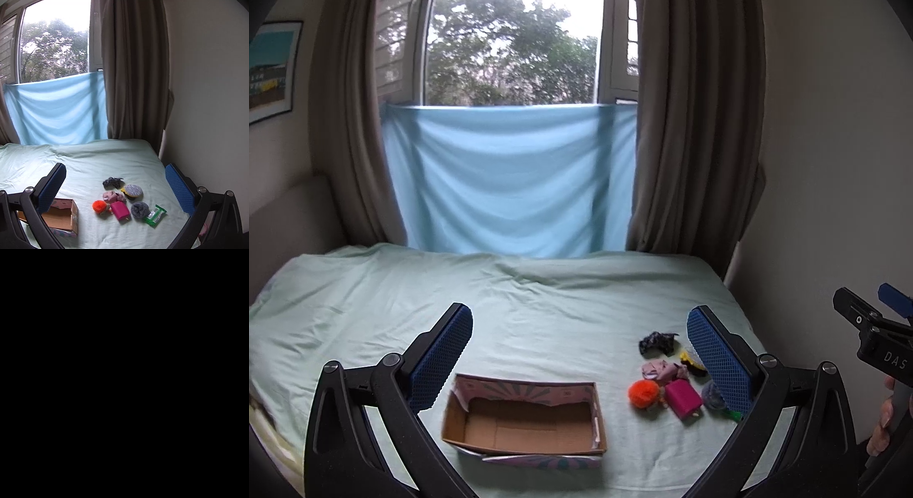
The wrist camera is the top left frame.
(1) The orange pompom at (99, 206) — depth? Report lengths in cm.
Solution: 44.4 cm
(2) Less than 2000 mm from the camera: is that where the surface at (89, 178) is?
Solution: Yes
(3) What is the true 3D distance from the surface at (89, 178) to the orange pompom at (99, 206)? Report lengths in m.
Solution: 0.237 m
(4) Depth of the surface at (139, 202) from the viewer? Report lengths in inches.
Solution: 18.3 in
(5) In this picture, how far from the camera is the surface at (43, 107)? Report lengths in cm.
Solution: 98.8 cm
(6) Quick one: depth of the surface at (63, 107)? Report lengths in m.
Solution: 1.046 m
